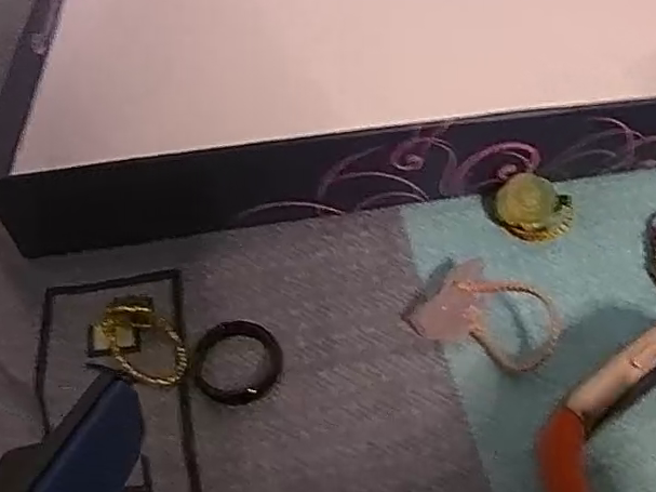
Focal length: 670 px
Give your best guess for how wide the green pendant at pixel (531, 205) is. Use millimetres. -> 23
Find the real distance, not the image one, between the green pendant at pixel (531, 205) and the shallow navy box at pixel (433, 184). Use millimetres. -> 27
